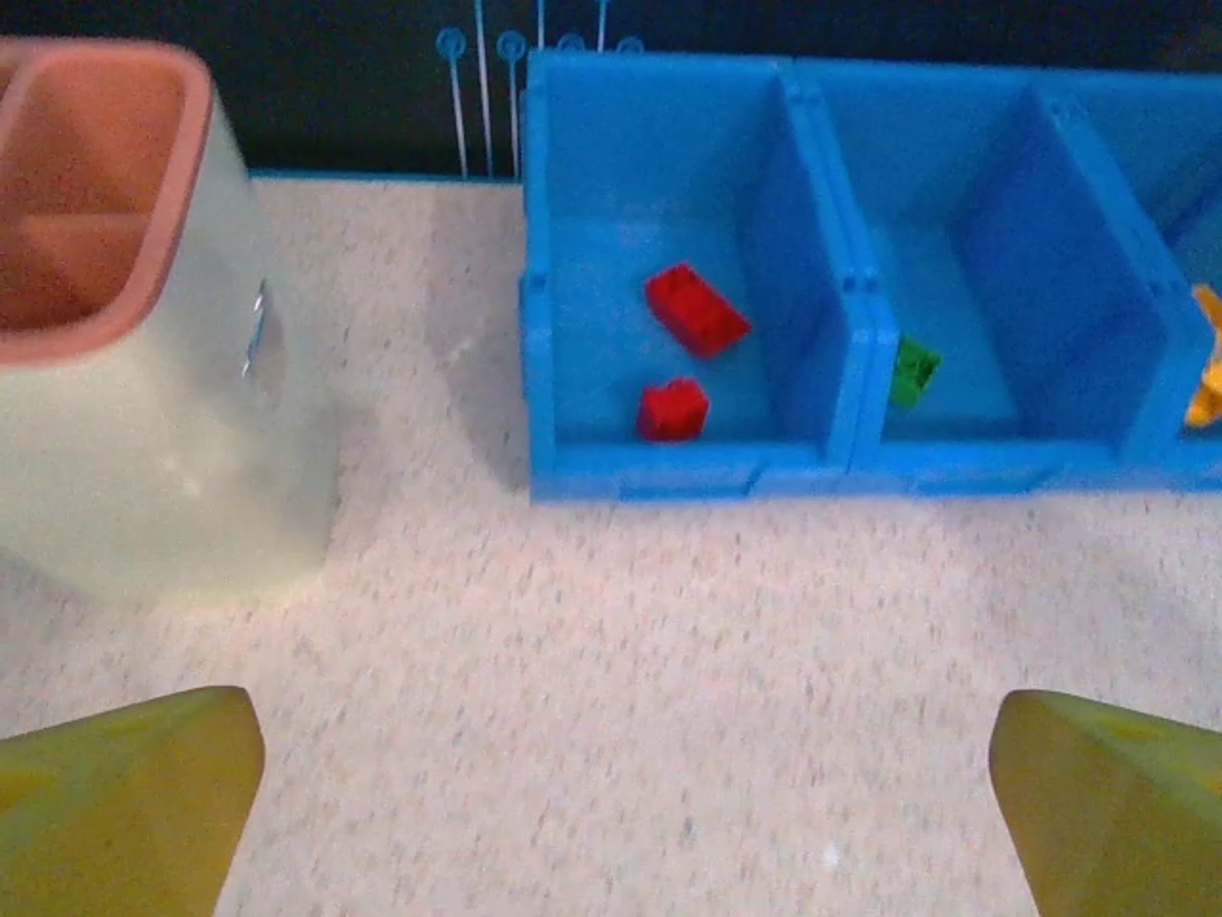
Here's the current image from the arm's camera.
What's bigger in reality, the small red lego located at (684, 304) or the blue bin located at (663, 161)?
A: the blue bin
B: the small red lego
A
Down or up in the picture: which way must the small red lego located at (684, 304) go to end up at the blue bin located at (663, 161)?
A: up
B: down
A
